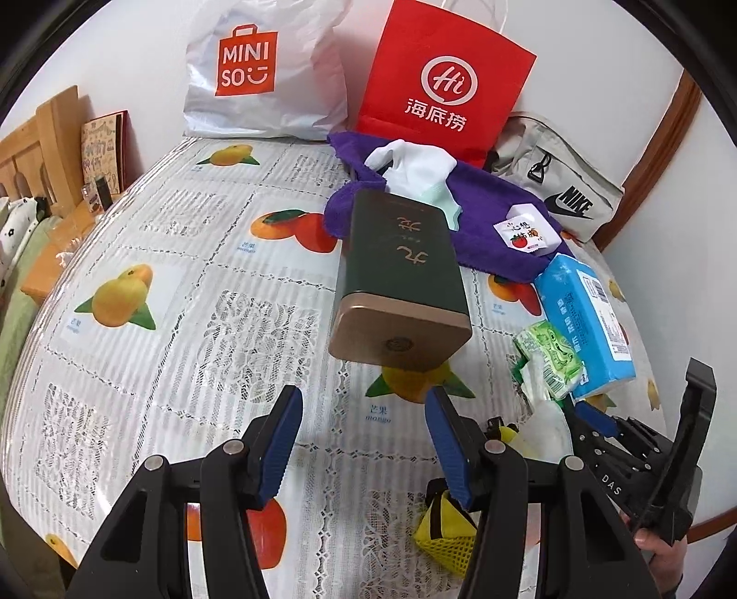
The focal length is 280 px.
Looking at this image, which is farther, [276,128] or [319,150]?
[319,150]

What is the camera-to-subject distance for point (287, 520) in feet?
0.417

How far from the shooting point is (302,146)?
0.351 meters

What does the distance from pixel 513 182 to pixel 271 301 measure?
46.6 cm

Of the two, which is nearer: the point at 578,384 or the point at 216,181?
the point at 578,384

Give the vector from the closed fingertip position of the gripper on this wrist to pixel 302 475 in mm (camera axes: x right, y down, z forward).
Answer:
(-36, 56, 14)

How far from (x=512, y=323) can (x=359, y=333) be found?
0.183 m

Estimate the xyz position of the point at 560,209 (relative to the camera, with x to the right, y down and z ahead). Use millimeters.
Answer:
(380, -214, 419)

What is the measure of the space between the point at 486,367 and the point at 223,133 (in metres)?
0.454

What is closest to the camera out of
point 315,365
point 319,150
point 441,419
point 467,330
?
point 441,419

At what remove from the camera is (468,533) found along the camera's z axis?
0.120m

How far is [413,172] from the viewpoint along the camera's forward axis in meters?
0.287

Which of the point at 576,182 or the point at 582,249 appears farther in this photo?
the point at 582,249

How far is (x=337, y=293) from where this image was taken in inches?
8.24

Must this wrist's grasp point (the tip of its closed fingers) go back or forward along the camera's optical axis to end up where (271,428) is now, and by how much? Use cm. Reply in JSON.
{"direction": "back", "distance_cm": 4.4}

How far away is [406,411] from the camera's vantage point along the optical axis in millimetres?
184

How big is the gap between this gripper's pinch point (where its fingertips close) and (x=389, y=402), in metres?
0.061

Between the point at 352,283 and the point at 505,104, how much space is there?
1.375 ft

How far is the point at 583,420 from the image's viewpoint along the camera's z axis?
0.181m

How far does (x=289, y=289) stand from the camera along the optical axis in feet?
0.697

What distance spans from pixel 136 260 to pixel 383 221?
21.5 cm

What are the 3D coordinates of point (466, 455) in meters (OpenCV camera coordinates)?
(0.031, 0.040, 0.073)

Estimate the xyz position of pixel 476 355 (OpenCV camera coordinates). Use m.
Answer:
(0.096, 0.030, 0.226)

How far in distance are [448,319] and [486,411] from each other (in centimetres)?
9.7

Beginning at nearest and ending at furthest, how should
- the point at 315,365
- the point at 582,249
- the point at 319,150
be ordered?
the point at 315,365, the point at 319,150, the point at 582,249

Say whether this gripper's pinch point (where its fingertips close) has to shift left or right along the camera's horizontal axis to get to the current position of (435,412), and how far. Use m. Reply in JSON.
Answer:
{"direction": "right", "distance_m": 0.028}

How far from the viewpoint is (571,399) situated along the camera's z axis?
22.9 centimetres
